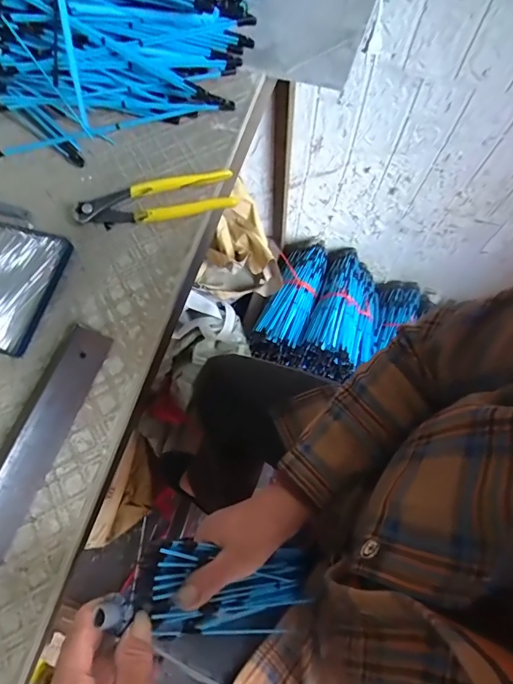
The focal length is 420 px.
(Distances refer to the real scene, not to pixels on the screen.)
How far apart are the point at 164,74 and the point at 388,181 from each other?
0.533 metres

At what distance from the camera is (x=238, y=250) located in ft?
3.137

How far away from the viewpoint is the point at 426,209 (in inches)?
34.45

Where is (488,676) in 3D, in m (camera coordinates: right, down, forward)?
(0.091, 0.131, 0.164)

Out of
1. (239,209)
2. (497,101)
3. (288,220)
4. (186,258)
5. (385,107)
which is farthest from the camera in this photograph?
(288,220)

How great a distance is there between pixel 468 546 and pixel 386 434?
14.5 centimetres

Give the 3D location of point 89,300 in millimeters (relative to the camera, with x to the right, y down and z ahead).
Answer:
(-164, -41, 413)

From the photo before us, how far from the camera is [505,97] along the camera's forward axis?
2.006ft

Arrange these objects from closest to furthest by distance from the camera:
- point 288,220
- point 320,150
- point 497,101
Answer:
point 497,101 < point 320,150 < point 288,220

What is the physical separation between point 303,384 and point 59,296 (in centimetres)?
34.6

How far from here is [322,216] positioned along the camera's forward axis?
1011 mm

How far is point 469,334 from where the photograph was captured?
31.9cm

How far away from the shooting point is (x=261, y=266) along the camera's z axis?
942 millimetres

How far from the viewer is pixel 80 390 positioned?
0.378 meters

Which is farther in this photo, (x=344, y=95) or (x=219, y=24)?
(x=344, y=95)

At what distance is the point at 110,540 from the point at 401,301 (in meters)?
0.948

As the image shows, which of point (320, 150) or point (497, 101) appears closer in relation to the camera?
point (497, 101)

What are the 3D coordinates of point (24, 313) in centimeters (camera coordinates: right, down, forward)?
(-22.5, -2.8, 40.9)

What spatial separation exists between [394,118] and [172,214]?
48.1 centimetres

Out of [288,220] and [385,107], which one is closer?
[385,107]

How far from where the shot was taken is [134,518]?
3.398 ft

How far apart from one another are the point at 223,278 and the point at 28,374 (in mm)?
670

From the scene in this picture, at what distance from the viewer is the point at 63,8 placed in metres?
0.404
